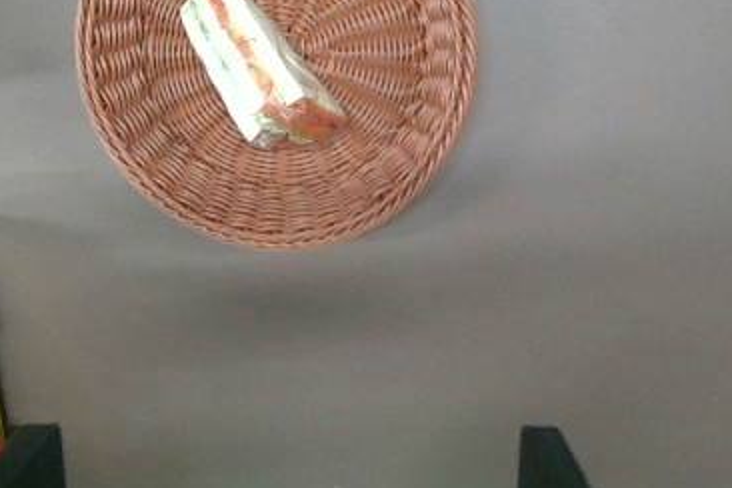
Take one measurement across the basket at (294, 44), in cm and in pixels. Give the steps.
Physical size ≈ 28.8 cm
Opposite edges: (77, 44), (475, 44)
Size in pixels = 475 - 77 = 398 px
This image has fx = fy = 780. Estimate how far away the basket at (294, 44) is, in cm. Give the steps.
Depth = focal length · physical size / size in pixels = 780 · 28.8 / 398 = 56.4 cm
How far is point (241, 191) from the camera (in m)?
0.621
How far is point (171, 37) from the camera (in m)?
0.604
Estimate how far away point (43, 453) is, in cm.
13.9
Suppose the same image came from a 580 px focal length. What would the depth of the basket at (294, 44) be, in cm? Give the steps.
Depth = focal length · physical size / size in pixels = 580 · 28.8 / 398 = 42.0 cm
